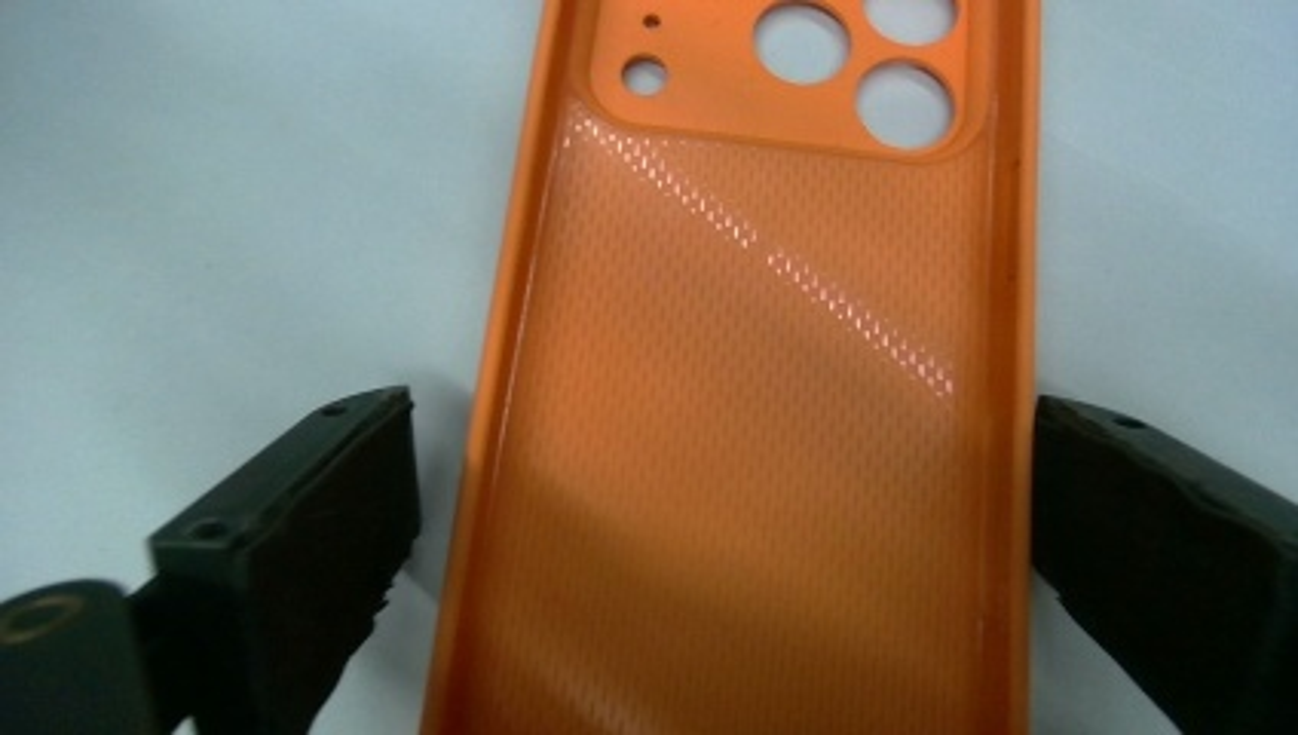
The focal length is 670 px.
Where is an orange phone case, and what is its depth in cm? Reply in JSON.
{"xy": [751, 414], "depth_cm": 9.6}
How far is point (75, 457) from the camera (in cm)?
10.0
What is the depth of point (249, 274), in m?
0.11
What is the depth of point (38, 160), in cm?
11.2
